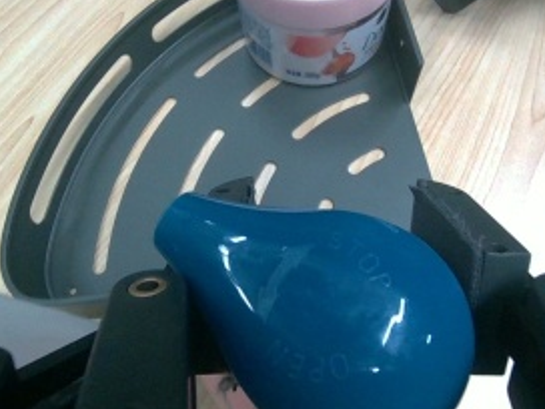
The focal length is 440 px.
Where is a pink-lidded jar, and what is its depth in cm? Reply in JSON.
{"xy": [317, 11], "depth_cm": 22.0}
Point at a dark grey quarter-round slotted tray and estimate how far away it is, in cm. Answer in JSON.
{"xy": [129, 161], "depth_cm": 26.4}
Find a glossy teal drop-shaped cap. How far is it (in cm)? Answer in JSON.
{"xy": [321, 311], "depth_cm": 7.2}
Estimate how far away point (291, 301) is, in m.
0.074
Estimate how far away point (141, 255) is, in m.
0.241
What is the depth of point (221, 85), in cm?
28.2
